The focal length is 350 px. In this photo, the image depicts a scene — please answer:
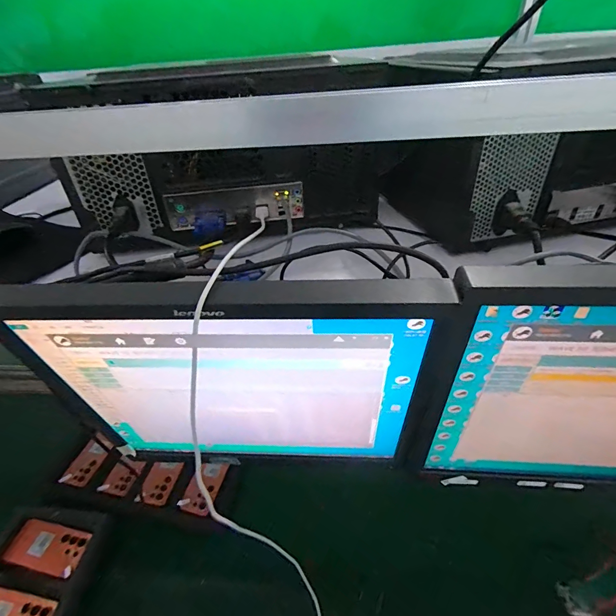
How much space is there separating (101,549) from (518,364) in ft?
2.88

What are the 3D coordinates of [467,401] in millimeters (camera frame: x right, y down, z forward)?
(148, 87, 338)

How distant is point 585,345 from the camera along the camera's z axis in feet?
0.91

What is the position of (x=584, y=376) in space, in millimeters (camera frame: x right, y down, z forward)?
(233, 57, 308)

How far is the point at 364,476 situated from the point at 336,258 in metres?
0.60

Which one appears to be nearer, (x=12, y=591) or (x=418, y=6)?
(x=12, y=591)

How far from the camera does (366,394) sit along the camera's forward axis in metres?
0.34

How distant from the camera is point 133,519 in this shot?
31.45 inches

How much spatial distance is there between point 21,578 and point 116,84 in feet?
3.00

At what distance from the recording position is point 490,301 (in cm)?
25.1

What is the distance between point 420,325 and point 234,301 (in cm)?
13.8

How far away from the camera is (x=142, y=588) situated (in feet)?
2.27

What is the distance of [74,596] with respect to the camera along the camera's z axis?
2.249ft

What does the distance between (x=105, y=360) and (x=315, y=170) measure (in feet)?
0.95

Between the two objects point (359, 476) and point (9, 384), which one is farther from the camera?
point (9, 384)

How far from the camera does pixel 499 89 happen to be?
0.18 m

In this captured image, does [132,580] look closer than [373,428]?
No

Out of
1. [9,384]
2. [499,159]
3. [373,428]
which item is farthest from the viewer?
[9,384]

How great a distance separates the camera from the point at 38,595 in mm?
685

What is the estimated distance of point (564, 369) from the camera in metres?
0.30

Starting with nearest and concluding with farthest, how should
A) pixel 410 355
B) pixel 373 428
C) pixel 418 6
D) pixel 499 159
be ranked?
pixel 410 355, pixel 499 159, pixel 373 428, pixel 418 6

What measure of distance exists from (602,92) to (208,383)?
345 millimetres

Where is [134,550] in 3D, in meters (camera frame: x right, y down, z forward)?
(-0.354, 0.493, 0.741)
